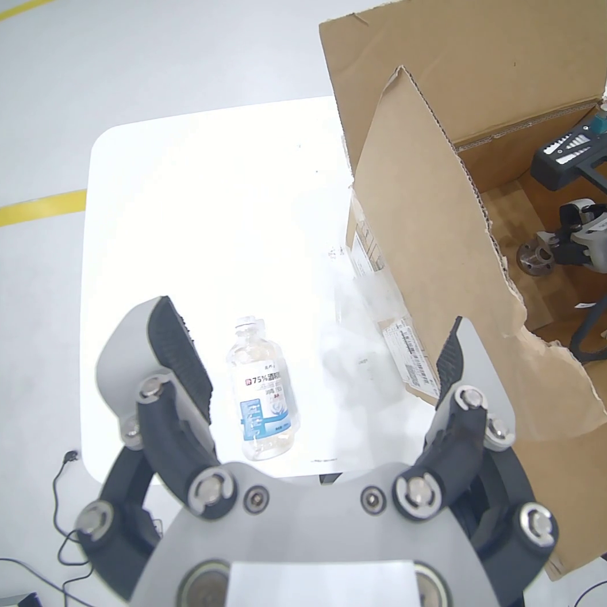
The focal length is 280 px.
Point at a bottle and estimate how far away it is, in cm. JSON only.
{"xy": [252, 361], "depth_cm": 34.6}
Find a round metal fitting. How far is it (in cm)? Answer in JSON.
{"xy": [372, 496], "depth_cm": 6.2}
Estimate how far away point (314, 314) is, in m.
0.41
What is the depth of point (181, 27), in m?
1.29
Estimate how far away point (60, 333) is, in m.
1.05
